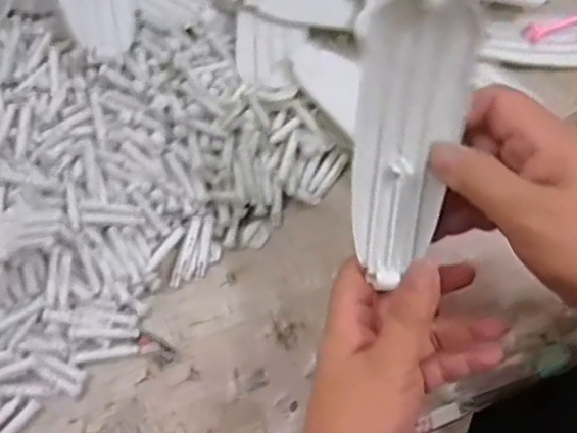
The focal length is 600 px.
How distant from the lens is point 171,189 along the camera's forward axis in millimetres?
388

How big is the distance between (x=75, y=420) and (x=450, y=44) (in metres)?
0.29

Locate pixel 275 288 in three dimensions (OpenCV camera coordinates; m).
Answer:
(-0.008, 0.047, 0.386)

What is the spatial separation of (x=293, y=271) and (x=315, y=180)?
0.07m

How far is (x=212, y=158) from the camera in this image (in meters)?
0.40

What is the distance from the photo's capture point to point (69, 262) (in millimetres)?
384

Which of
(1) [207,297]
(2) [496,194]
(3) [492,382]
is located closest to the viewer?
(2) [496,194]

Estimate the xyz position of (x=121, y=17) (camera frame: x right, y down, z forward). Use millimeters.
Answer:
(-117, -139, 434)

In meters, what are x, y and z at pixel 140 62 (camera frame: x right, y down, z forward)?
(-0.099, -0.104, 0.416)

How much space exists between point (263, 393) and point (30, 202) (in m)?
0.19

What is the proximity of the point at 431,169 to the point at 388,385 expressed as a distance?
0.11 metres

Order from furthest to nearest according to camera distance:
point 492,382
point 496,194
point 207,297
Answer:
1. point 207,297
2. point 492,382
3. point 496,194

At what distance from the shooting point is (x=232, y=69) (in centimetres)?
42.0

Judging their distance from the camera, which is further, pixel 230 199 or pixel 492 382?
pixel 230 199

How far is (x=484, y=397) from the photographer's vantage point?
0.35 meters

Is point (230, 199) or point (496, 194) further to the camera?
point (230, 199)

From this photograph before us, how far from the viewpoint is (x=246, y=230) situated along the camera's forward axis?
15.74 inches

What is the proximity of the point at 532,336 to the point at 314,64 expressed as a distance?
235 mm

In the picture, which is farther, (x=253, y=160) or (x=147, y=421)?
(x=253, y=160)

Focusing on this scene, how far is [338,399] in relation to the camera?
269 mm

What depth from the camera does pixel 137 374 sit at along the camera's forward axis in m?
0.37

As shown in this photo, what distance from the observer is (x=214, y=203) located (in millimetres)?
397

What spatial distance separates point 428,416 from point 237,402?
114 mm
